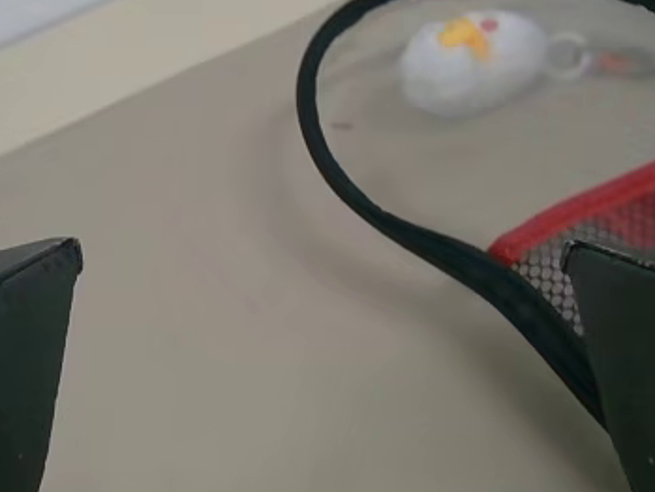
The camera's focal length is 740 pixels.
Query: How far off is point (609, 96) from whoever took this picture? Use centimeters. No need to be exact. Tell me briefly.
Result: Point (609, 96) lies at roughly 33 centimeters from the camera.
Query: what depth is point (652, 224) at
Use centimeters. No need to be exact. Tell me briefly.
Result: Seen from the camera, point (652, 224) lies at a depth of 25 centimeters.
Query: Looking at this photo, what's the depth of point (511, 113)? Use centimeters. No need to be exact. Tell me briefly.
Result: The estimated depth of point (511, 113) from the camera is 33 centimeters.
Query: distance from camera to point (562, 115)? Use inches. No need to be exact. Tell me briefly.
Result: The distance from the camera to point (562, 115) is 13 inches.
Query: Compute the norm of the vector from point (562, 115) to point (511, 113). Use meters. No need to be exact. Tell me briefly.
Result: Between point (562, 115) and point (511, 113), the distance is 0.02 meters.
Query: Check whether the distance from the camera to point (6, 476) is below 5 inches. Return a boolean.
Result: True
